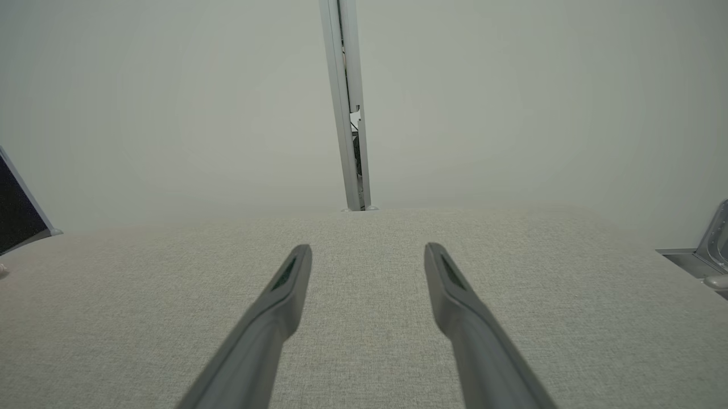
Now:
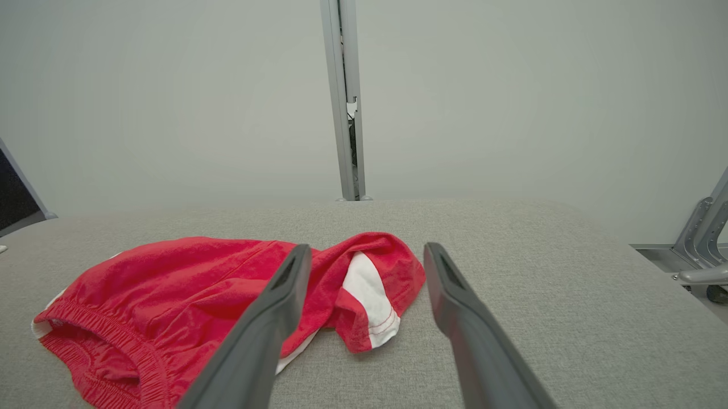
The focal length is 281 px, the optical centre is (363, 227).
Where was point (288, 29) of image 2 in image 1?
[289, 40]
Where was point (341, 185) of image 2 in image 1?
[346, 196]
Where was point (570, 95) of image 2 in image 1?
[580, 96]
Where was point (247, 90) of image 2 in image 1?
[249, 102]
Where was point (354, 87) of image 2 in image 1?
[357, 97]
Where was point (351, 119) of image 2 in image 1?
[356, 130]
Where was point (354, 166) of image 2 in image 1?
[358, 176]
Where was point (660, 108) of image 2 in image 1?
[674, 107]
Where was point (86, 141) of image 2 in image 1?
[90, 158]
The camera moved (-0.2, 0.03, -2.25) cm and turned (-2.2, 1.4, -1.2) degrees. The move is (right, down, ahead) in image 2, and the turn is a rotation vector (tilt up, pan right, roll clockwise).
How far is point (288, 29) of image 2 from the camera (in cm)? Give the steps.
Match in image 1: (289, 40)
Lens distortion: small
Corrected for the turn = (289, 40) rotated by (2.2, -1.4, 1.2) degrees = (284, 21)
Shift in y = 21 − 29 = -8 px, too small to triangulate
Depth ≈ 59.5 cm
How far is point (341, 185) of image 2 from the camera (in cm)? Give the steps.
Match in image 1: (346, 196)
Lens distortion: small
Corrected for the turn = (346, 196) rotated by (2.2, -1.4, 1.2) degrees = (340, 185)
Shift in x = 340 − 341 = -1 px, too small to triangulate
Depth ≈ 78.4 cm
